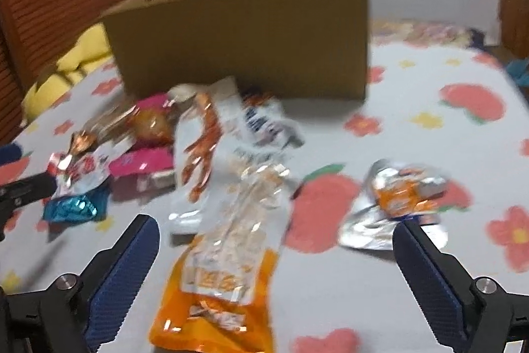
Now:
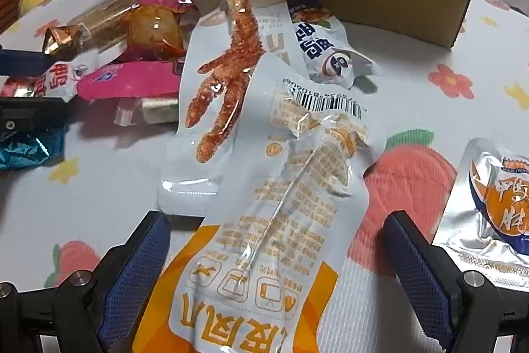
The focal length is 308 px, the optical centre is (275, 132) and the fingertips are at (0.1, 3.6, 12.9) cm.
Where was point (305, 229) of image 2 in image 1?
[251, 228]
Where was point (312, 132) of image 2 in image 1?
[251, 176]
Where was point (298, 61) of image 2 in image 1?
[247, 135]
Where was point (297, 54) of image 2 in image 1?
[246, 130]
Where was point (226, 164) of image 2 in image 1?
[207, 202]
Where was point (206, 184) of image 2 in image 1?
[196, 214]
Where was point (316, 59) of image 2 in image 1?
[259, 131]
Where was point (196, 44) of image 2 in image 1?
[180, 133]
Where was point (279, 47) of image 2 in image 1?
[234, 128]
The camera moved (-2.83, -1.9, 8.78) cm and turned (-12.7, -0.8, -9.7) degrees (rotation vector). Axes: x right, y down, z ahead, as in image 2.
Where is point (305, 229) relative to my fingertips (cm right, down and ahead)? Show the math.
In image 1: (251, 228)
Lens distortion: small
Corrected for the turn = (251, 228) rotated by (12.7, 0.8, 9.7) degrees = (247, 152)
Shift in y = 152 - 229 = -77 px
Pixels from centre = 152 - 132 = 20 px
Depth = (focal length × move down - pixels from centre × move ahead) / shift = (308 × (-1.9) - 20 × 8.78) / (-77) = (-585.2 - 175.6) / (-77) = -760.8 / (-77) = 9.9 cm
Right of the camera ≈ 1.0 cm
Down from the camera ≈ 3.3 cm
From the fingertips = (right, down, depth) - fingertips = (1.0, 3.3, 9.9) - (0.1, 3.6, 12.9) = (0.9, -0.3, -3.0) cm
If I closed now, would that point be between the fingertips? maybe
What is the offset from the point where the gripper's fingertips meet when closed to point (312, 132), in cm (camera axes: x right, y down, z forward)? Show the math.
In image 1: (251, 176)
Lens distortion: small
Corrected for the turn = (251, 176) rotated by (12.7, 0.8, 9.7) degrees = (254, 103)
Shift in x = 254 - 312 = -58 px
Pixels from centre = 254 - 275 = -21 px
Depth = (focal length × move right - pixels from centre × move ahead) / shift = (308 × (-2.83) - (-21) × 8.78) / (-58) = (-871.64 - (-184.38)) / (-58) = -687.26 / (-58) = 11.8 cm
Right of the camera = (x - centre x) × depth / focal length = (312 - 275) × 11.8 / 308 = 1.4 cm
Down from the camera = (y - centre y) × depth / focal length = (132 - 132) × 11.8 / 308 = 0.0 cm
From the fingertips = (right, down, depth) - fingertips = (1.4, 0.0, 11.8) - (0.1, 3.6, 12.9) = (1.3, -3.6, -1.1) cm
If I closed now, would that point be between the fingertips? no
